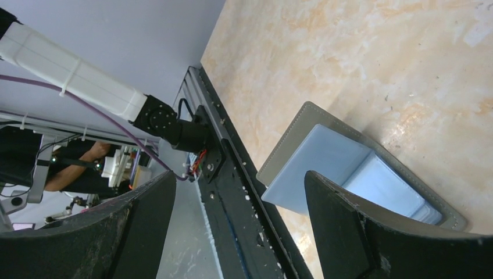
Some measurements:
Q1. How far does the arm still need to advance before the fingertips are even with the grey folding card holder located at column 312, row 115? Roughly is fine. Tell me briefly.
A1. About 0.09 meters.

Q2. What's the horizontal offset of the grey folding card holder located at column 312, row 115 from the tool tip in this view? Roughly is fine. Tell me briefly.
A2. Looks like 0.07 meters to the right.

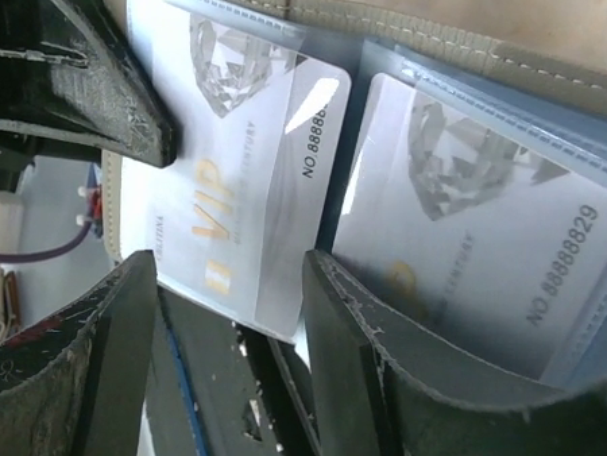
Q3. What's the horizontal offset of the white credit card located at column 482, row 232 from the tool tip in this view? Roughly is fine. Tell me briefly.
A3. Looks like 0.05 meters to the right.

